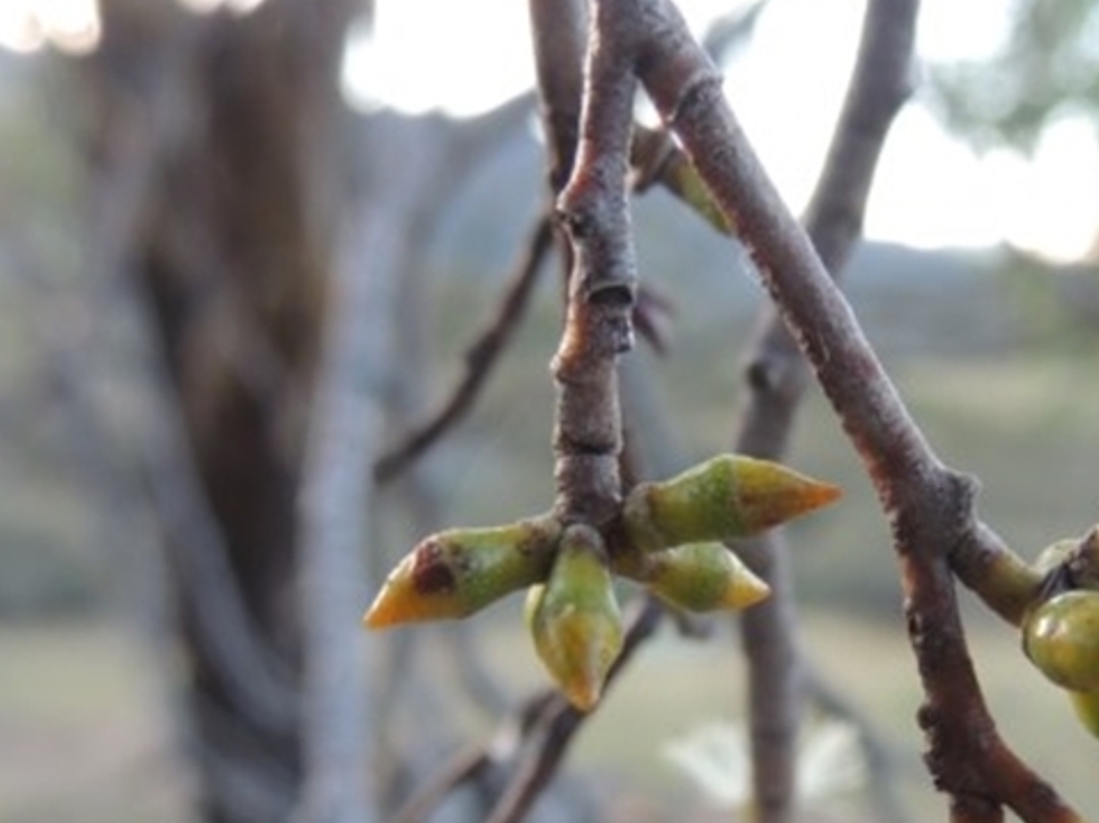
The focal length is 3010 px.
Prompt: Length of the cluster of buds near [594, 555], in mm?
Response: 17

